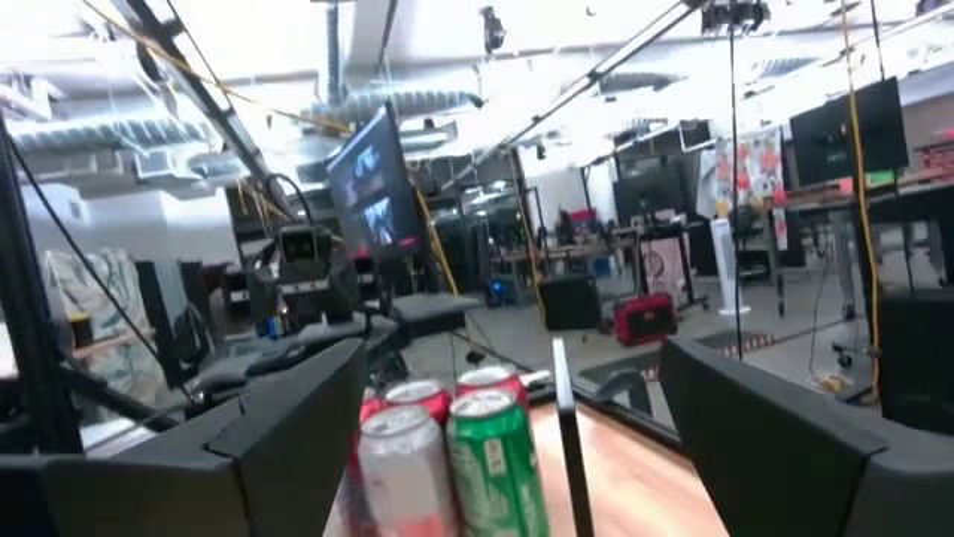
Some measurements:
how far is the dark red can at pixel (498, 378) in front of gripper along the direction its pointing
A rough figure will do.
27 cm
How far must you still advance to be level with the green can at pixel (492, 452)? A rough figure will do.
18 cm
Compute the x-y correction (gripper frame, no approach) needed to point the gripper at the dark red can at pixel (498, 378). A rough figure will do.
right 1 cm, down 18 cm
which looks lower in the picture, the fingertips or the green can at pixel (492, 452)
the green can at pixel (492, 452)
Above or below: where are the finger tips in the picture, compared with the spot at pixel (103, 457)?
above
